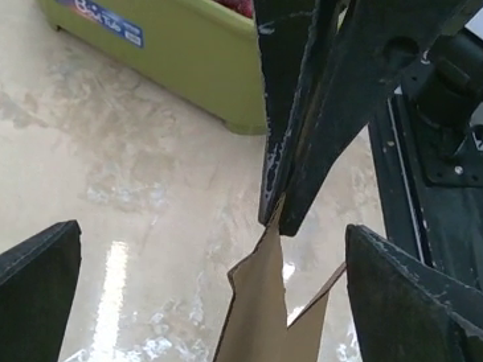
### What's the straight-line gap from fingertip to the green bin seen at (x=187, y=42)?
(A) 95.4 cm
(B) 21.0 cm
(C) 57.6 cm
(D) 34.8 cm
(D) 34.8 cm

